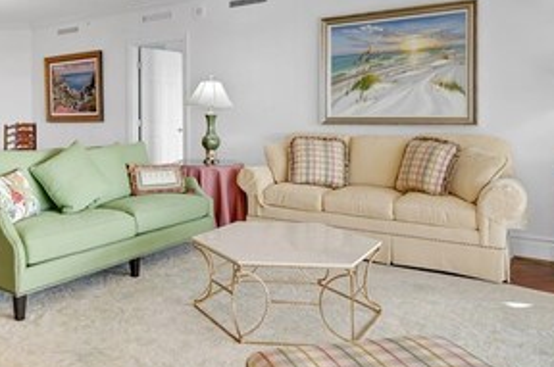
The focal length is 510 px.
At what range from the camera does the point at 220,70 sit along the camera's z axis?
5.84m

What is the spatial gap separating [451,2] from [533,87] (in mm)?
945

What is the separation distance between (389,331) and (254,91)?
11.0 ft

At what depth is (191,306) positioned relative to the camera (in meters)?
3.07

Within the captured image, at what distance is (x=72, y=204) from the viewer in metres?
3.26

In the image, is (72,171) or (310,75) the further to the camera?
(310,75)

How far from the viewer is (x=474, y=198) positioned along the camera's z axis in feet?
13.3

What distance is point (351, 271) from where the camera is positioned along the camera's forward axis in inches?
106

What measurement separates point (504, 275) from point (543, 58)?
5.75ft

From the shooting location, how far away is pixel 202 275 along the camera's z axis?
11.9ft

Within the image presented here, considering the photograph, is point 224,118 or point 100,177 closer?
point 100,177

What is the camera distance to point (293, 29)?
210 inches

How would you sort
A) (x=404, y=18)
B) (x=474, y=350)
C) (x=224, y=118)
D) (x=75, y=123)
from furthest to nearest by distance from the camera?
(x=75, y=123) → (x=224, y=118) → (x=404, y=18) → (x=474, y=350)

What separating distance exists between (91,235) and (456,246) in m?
2.49

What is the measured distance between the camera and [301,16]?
5281mm

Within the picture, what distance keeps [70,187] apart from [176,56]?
4156 millimetres

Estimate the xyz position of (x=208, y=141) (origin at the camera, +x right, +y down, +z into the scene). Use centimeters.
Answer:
(-74, -46, 532)

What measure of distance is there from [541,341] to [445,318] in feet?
1.45

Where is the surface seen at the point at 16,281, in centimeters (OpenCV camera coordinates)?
(-142, 53, 266)

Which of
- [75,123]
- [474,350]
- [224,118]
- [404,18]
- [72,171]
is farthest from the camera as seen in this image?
[75,123]

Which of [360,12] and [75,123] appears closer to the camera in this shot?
[360,12]

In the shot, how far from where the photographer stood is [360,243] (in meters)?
3.03

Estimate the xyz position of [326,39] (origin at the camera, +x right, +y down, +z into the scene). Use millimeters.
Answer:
(450, -1446, 5140)
